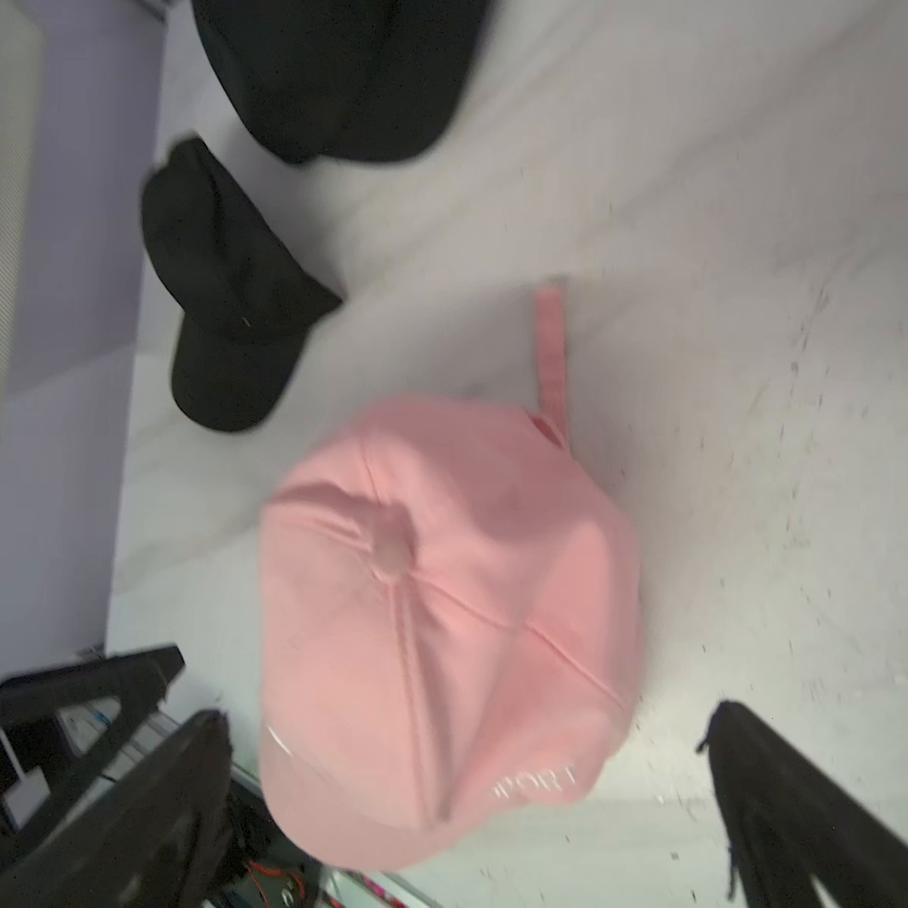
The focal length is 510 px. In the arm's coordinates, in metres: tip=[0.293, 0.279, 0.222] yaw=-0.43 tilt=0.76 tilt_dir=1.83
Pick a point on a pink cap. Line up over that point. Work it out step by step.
Pink cap: at (451, 556)
Going straight down, the gripper lands at: (672, 583)
Offset right in the image: about -0.047 m
Offset up in the image: about 0.023 m
Image right, in the arm's axes = (cos(yaw), sin(yaw)) = (cos(-0.43), sin(-0.43)) = (0.909, -0.417)
Image up, in the arm's axes = (-sin(yaw), cos(yaw)) = (0.417, 0.909)
Move = offset right * image right + offset up * image up = -0.047 * (0.909, -0.417) + 0.023 * (0.417, 0.909) = (-0.033, 0.041) m
New position = tip + move = (0.293, 0.279) + (-0.033, 0.041) = (0.260, 0.320) m
Distance to move = sqrt((-0.033)^2 + 0.041^2) = 0.053 m
Lined up before moving (within 0.02 m)? 0.053 >= 0.02, so no
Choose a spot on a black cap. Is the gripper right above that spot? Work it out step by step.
Black cap: at (254, 304)
Going straight down, the gripper lands at: (672, 583)
Offset right in the image: about -0.279 m
Offset up in the image: about 0.177 m
Image right, in the arm's axes = (cos(yaw), sin(yaw)) = (cos(-0.43), sin(-0.43)) = (0.909, -0.417)
Image up, in the arm's axes = (-sin(yaw), cos(yaw)) = (0.417, 0.909)
Move = offset right * image right + offset up * image up = -0.279 * (0.909, -0.417) + 0.177 * (0.417, 0.909) = (-0.180, 0.277) m
New position = tip + move = (0.293, 0.279) + (-0.180, 0.277) = (0.113, 0.556) m
Distance to move = sqrt((-0.180)^2 + 0.277^2) = 0.330 m
Lined up (within 0.02 m)? 0.330 >= 0.02, so no
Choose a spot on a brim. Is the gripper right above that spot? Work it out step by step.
Brim: at (395, 121)
Going straight down, the gripper lands at: (672, 583)
Offset right in the image: about -0.179 m
Offset up in the image: about 0.301 m
Image right, in the arm's axes = (cos(yaw), sin(yaw)) = (cos(-0.43), sin(-0.43)) = (0.909, -0.417)
Image up, in the arm's axes = (-sin(yaw), cos(yaw)) = (0.417, 0.909)
Move = offset right * image right + offset up * image up = -0.179 * (0.909, -0.417) + 0.301 * (0.417, 0.909) = (-0.037, 0.348) m
New position = tip + move = (0.293, 0.279) + (-0.037, 0.348) = (0.256, 0.627) m
Distance to move = sqrt((-0.037)^2 + 0.348^2) = 0.350 m
Lined up (within 0.02 m)? 0.350 >= 0.02, so no
